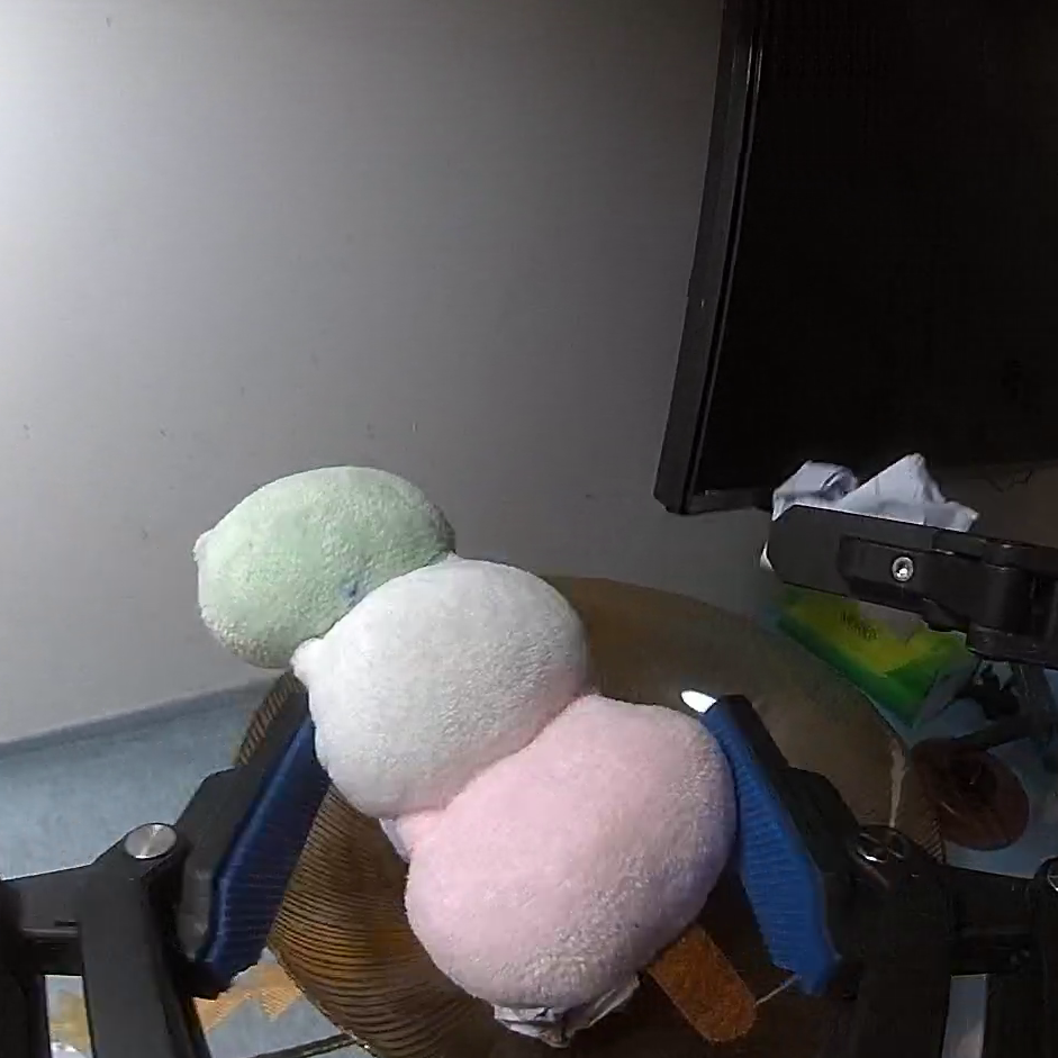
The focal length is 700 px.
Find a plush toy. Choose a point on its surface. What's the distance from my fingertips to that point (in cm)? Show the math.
Where the fingertips would meet: at (512, 706), depth ≈ 13.1 cm
Plush toy: at (564, 823), depth ≈ 8.7 cm
Ahead = object depth - fingertip depth = 8.7 - 13.1 = -4.4 cm
Right of the fingertips ≈ 0.7 cm
Down from the fingertips ≈ 0.5 cm
Distance = √(ahead² + right² + down²) = √((-4.4)² + 0.7² + 0.5²) = 4.5 cm
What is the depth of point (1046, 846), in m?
0.280
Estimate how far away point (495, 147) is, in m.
0.251
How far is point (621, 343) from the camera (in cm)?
32.1
